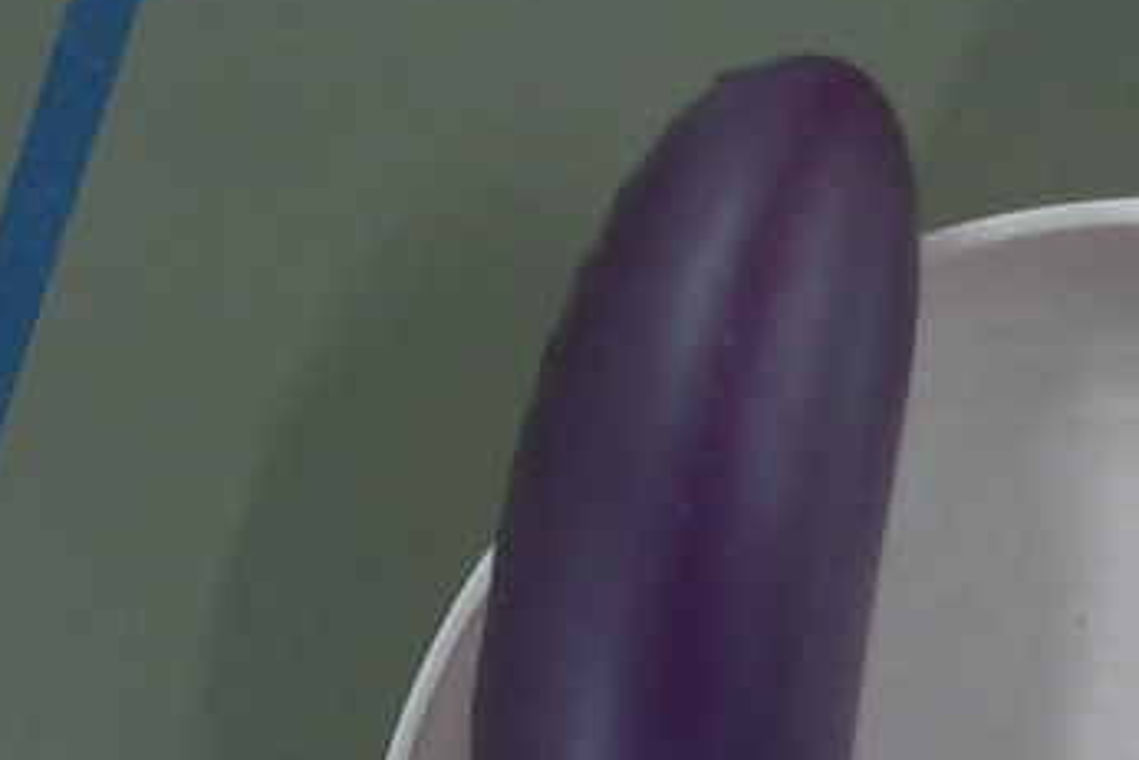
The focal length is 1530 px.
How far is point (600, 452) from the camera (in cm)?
14.7
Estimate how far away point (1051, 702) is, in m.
0.206
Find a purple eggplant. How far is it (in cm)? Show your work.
Position in the image: (666, 689)
Edge pixels: (495, 580), (866, 615)
Apparent size = sqrt((866 - 495)**2 + (615 - 580)**2) = 373 px
Physical size ~ 3.8 cm
Distance from the camera = focal length * physical size / apparent size = 1530 * 3.8 / 373 = 15.6 cm
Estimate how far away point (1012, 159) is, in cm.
20.9
